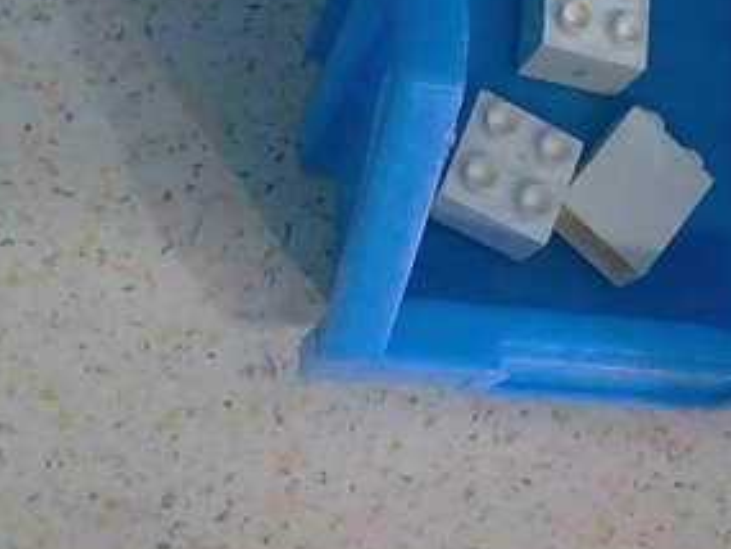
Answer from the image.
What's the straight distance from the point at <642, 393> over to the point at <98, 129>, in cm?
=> 15.4 centimetres
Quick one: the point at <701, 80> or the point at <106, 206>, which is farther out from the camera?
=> the point at <701, 80>
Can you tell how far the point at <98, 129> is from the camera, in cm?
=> 26.6 centimetres
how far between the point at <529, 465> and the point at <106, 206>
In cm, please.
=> 13.1 centimetres
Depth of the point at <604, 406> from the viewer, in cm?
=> 28.0 centimetres
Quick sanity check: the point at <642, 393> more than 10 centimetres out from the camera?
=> yes
